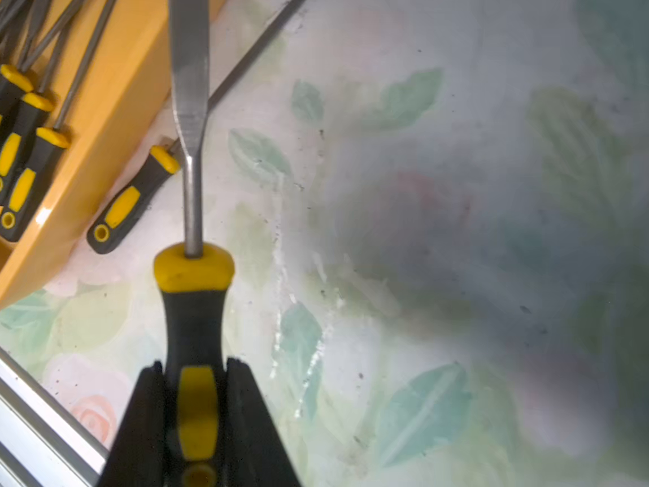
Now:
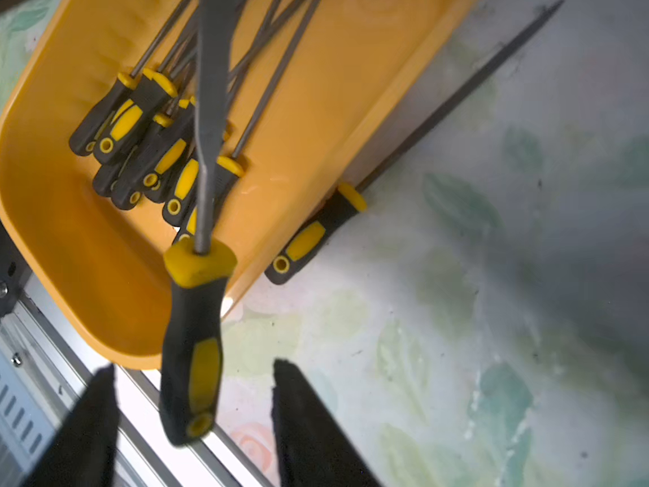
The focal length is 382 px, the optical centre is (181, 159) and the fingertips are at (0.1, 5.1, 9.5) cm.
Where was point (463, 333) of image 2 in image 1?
[265, 280]
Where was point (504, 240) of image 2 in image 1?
[295, 188]
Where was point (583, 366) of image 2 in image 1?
[358, 296]
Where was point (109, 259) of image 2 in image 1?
out of view
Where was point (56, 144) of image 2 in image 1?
out of view
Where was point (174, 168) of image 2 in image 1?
out of view
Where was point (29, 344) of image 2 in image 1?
out of view
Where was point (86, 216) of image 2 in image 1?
out of view
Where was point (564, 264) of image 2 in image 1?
[342, 205]
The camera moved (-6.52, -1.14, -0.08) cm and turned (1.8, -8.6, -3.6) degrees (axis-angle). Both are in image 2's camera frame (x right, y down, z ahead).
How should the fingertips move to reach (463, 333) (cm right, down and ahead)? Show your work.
In image 1: (265, 280)
Lens distortion: small
Without the rotation = (265, 280) rotated by (-1.8, 8.6, 3.6) degrees = (320, 306)
Parallax in x = 320 - 463 = -143 px
Pixels from centre = 320 - 181 = 139 px
Depth = (focal length * move right - pixels from centre * move ahead) / parallax = (382 * (-6.52) - 139 * (-0.08)) / (-143) = (-2490.64 - (-11.12)) / (-143) = -2479.52 / (-143) = 17.3 cm
Right of the camera ~ 12.8 cm
Down from the camera ~ 7.4 cm
From the fingertips = (right, down, depth) - fingertips = (12.8, 7.4, 17.3) - (0.1, 5.1, 9.5) = (12.7, 2.3, 7.8) cm
Between the fingers? no
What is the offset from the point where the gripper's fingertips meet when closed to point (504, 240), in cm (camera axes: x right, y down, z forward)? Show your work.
In image 1: (295, 188)
Lens distortion: small
Without the rotation = (295, 188) rotated by (-1.8, 8.6, 3.6) degrees = (359, 212)
Parallax in x = 359 - 504 = -145 px
Pixels from centre = 359 - 181 = 178 px
Depth = (focal length * move right - pixels from centre * move ahead) / parallax = (382 * (-6.52) - 178 * (-0.08)) / (-145) = (-2490.64 - (-14.24)) / (-145) = -2476.4 / (-145) = 17.1 cm
Right of the camera ~ 14.5 cm
Down from the camera ~ 3.4 cm
From the fingertips = (right, down, depth) - fingertips = (14.5, 3.4, 17.1) - (0.1, 5.1, 9.5) = (14.4, -1.7, 7.6) cm
Between the fingers? no
